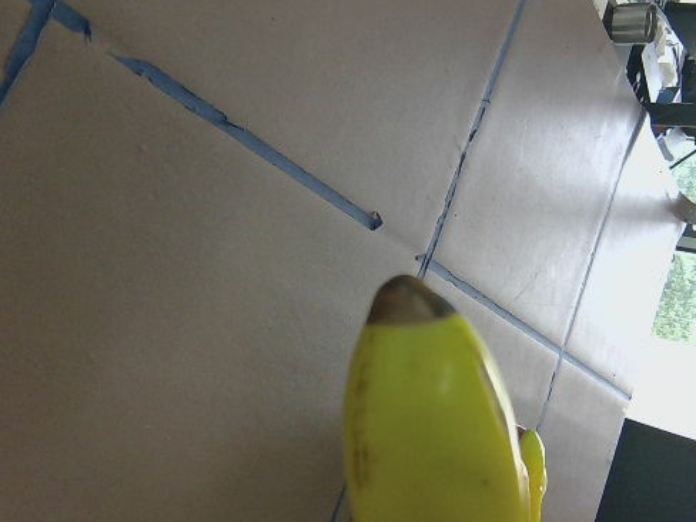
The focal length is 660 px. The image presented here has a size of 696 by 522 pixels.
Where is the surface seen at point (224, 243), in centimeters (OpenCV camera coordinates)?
(-8.2, -1.2, 45.1)

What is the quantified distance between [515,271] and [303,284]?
0.354 m

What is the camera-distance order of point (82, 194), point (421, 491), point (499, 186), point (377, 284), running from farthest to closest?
point (499, 186) → point (377, 284) → point (82, 194) → point (421, 491)

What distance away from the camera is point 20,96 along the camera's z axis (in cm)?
33.9

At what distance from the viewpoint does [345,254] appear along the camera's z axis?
545 mm

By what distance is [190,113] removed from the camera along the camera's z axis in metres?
0.412

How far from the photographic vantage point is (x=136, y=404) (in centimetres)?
42.4

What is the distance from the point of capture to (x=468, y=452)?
133 millimetres

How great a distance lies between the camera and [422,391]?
137mm

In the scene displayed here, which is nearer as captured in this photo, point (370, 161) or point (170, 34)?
point (170, 34)

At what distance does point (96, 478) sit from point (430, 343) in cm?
34.1

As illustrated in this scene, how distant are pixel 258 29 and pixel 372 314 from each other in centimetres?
33.1

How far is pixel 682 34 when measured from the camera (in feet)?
3.188

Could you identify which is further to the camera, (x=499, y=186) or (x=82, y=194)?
(x=499, y=186)

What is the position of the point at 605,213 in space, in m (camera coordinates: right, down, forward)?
(0.385, -0.071, 0.970)

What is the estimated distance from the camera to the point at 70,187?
1.203 feet

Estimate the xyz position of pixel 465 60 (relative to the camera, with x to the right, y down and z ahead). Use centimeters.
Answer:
(11.2, -19.0, 62.2)

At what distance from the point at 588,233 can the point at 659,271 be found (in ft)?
1.326

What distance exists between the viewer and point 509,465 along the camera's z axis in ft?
0.448

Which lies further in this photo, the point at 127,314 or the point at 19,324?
the point at 127,314

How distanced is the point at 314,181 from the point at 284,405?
0.177m

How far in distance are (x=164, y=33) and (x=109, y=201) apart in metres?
0.103

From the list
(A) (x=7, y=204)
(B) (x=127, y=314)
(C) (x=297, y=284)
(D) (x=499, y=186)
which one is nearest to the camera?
(A) (x=7, y=204)
